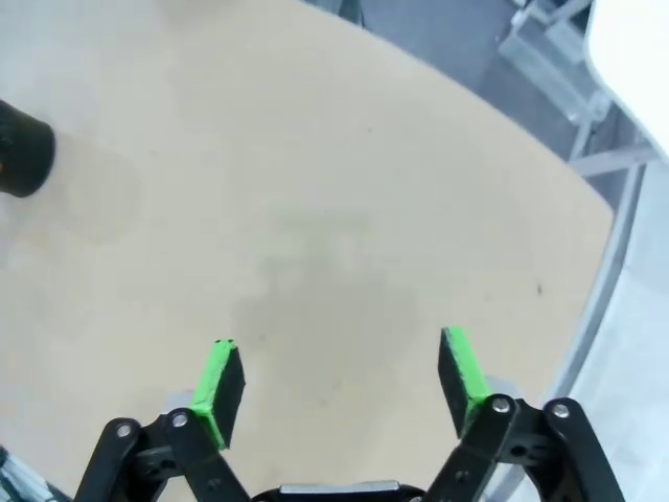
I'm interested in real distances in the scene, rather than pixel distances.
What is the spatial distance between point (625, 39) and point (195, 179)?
2.036 feet

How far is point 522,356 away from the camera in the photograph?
0.357m

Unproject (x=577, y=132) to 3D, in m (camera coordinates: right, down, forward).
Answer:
(1.078, -0.566, 1.381)

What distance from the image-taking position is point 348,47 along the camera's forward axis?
32.8 cm

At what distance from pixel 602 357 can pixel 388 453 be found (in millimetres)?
1249

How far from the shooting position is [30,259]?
11.26 inches

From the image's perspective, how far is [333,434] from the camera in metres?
0.330

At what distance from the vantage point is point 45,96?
28.4 centimetres

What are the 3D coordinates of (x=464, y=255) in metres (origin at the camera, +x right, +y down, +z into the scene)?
(0.122, -0.004, 0.345)

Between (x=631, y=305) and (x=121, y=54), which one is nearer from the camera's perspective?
(x=121, y=54)

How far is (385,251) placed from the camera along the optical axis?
0.335 meters

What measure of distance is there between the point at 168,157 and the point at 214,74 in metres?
0.088

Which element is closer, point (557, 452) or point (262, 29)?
point (557, 452)

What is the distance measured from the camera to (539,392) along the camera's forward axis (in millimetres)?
362

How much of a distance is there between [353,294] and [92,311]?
9.54 inches

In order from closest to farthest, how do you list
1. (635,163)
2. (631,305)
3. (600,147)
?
(635,163) < (631,305) < (600,147)

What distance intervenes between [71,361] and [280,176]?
268 millimetres

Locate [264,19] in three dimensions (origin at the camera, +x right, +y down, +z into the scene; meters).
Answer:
(-0.069, -0.235, 0.316)

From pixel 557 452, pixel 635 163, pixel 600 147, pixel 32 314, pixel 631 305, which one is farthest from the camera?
pixel 600 147

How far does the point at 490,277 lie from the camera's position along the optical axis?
35.0 centimetres

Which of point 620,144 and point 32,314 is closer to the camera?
point 32,314

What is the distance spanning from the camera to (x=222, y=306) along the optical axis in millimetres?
315

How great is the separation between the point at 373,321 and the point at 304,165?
15.0cm
